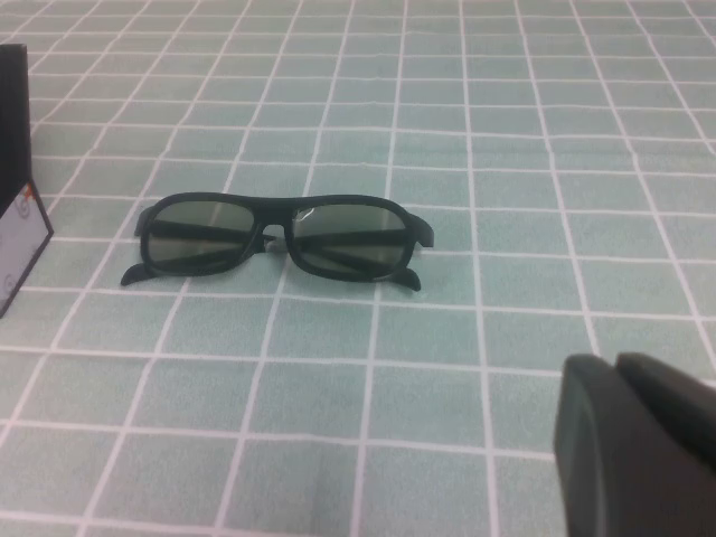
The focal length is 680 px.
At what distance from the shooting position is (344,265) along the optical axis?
33.9 centimetres

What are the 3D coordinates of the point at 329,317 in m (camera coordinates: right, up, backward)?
(-0.012, -0.016, -0.317)

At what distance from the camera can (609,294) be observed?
325 millimetres

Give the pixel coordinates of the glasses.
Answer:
(281, 235)

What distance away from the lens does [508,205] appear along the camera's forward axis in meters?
0.380

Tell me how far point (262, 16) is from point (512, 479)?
49.2cm

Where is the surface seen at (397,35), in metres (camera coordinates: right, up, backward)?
(0.035, 0.205, -0.563)

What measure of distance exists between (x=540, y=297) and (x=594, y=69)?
0.260m

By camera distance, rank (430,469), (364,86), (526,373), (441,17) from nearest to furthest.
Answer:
(430,469)
(526,373)
(364,86)
(441,17)

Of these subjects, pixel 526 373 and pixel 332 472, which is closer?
pixel 332 472

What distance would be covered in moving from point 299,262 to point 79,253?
118 millimetres

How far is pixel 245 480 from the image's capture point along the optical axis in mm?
254

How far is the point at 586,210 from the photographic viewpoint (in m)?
0.374

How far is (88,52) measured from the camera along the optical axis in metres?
0.561

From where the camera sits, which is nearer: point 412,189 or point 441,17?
point 412,189

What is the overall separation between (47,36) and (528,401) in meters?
0.528

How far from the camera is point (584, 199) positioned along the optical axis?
0.383 meters

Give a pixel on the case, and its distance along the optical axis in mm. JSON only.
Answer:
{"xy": [20, 229], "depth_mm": 345}

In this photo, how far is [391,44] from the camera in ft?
1.811
